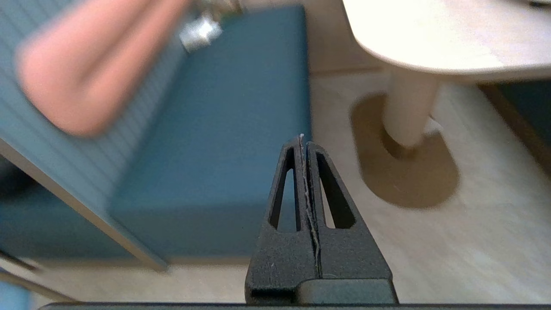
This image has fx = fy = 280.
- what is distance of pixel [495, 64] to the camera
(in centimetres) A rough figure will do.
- 40 centimetres
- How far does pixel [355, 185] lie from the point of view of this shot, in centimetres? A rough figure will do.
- 117 centimetres
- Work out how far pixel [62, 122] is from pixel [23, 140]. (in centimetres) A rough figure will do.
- 8 centimetres
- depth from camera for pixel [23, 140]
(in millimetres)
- 513 millimetres
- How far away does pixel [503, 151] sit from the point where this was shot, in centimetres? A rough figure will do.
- 119 centimetres
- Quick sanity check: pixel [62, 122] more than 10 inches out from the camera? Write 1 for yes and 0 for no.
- 1
